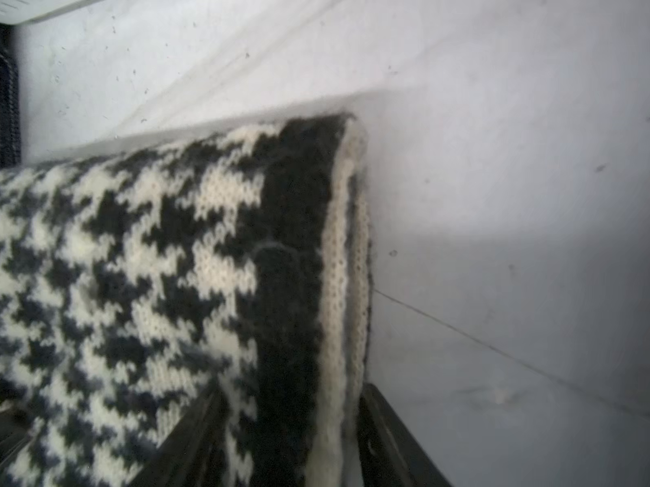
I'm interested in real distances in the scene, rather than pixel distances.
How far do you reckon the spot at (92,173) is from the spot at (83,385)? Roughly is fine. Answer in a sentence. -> The distance of the spot at (92,173) from the spot at (83,385) is about 8 cm.
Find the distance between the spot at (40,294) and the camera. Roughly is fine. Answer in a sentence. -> The spot at (40,294) lies at roughly 10 cm from the camera.
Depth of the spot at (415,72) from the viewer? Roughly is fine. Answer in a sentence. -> The spot at (415,72) appears at a camera distance of 9 cm.
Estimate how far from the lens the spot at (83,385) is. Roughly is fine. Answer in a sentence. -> The spot at (83,385) appears at a camera distance of 10 cm.
